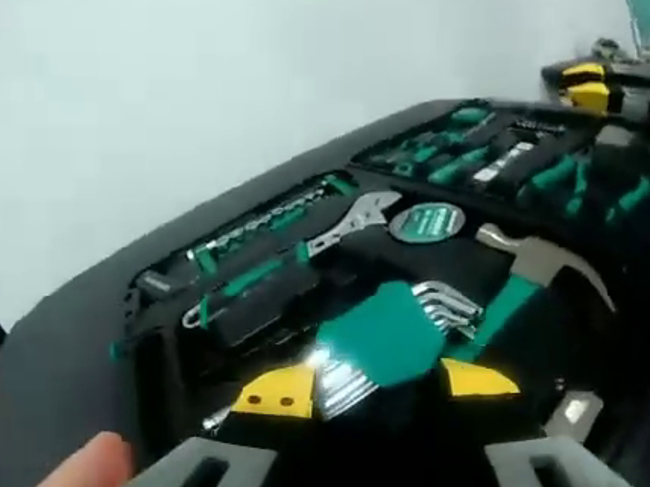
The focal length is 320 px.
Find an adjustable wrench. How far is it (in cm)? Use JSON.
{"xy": [362, 213], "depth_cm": 26.6}
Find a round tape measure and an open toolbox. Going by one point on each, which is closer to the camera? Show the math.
Round tape measure: pixel (427, 222), depth ≈ 22.7 cm
Open toolbox: pixel (258, 308), depth ≈ 18.8 cm
Comparison: 18.8 < 22.7
Closer to the camera: open toolbox
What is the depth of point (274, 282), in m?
0.208
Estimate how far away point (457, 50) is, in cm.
79.9
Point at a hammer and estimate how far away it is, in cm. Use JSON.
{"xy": [539, 266], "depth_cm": 16.3}
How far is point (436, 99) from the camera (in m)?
0.808
